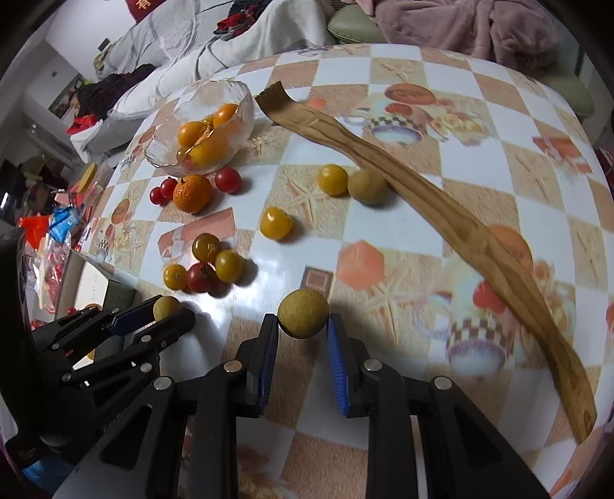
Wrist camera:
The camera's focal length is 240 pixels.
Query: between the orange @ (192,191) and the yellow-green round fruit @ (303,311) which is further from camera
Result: orange
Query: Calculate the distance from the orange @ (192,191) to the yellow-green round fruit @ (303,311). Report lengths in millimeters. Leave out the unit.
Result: 141
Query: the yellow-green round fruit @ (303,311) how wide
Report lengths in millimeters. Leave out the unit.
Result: 26
